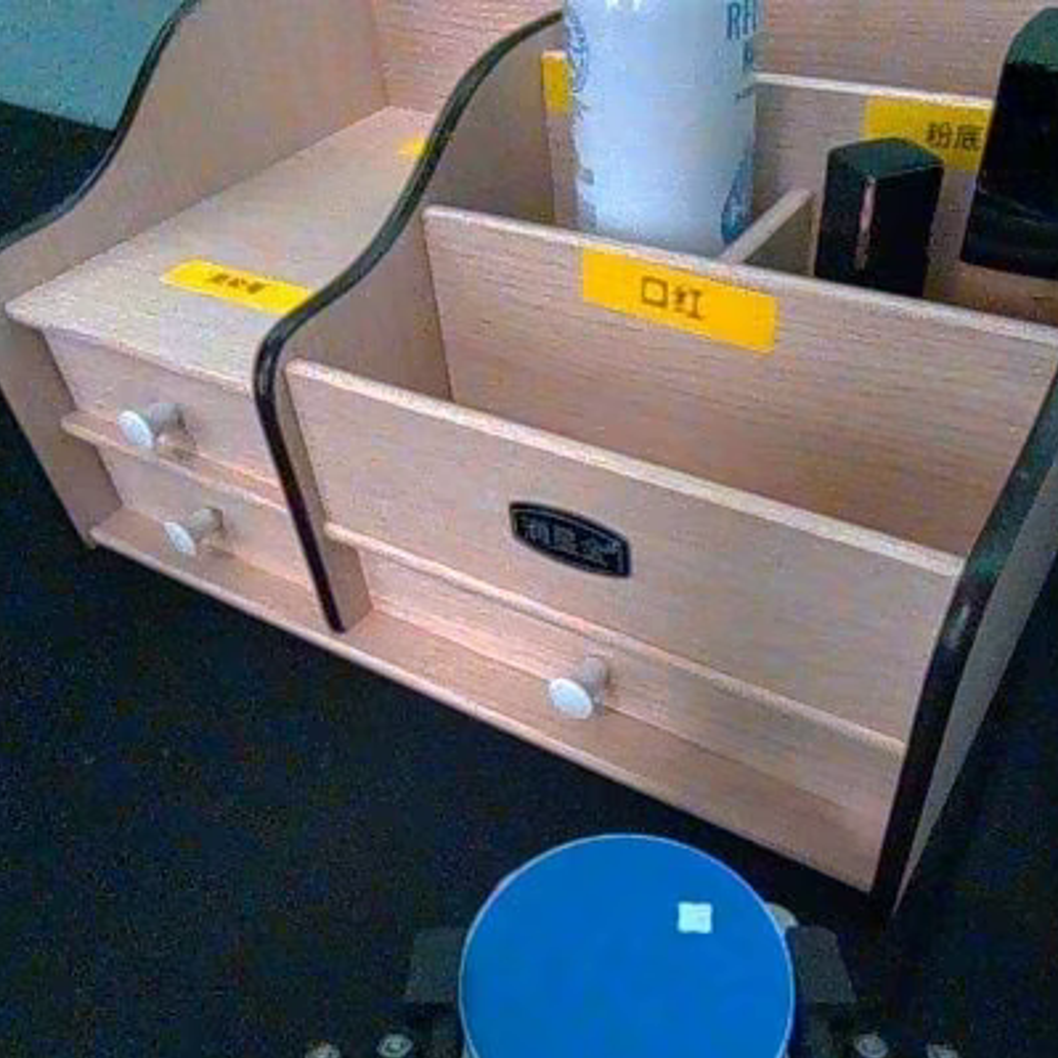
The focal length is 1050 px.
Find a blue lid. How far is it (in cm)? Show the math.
Location: (627, 982)
Opposite edges: (460, 993), (794, 993)
Span in pixels = 794 − 460 = 334 px
True span ≈ 4.5 cm
Depth = focal length × true span ÷ span in pixels = 1050 × 4.5 ÷ 334 = 14.1 cm
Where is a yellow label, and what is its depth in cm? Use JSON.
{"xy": [704, 306], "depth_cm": 23.8}
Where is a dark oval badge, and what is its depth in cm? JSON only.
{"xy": [574, 542], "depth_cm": 22.6}
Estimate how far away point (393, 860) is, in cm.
25.3
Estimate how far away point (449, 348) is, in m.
0.292
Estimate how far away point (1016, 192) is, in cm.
20.6
